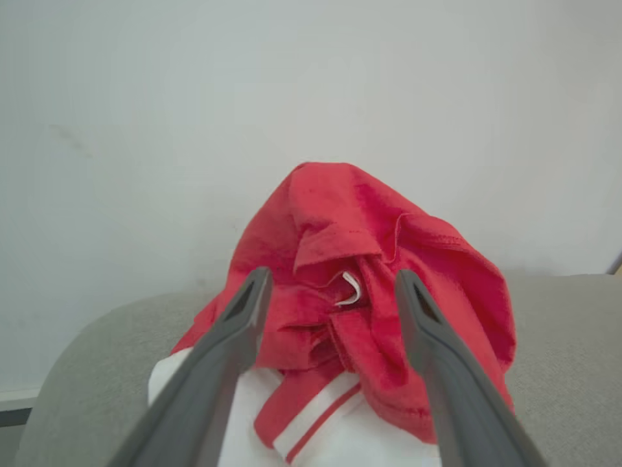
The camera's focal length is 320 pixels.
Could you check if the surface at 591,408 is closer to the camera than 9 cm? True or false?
false
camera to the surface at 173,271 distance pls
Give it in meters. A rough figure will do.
About 0.43 m from the camera.
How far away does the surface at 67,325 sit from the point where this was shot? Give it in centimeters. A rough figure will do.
42 cm, roughly.
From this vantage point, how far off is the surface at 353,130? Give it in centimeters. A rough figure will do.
Close to 41 cm.
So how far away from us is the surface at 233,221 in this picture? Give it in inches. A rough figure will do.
Maybe 16 in.
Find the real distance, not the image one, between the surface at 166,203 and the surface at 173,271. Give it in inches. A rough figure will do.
Estimated: 4 in.
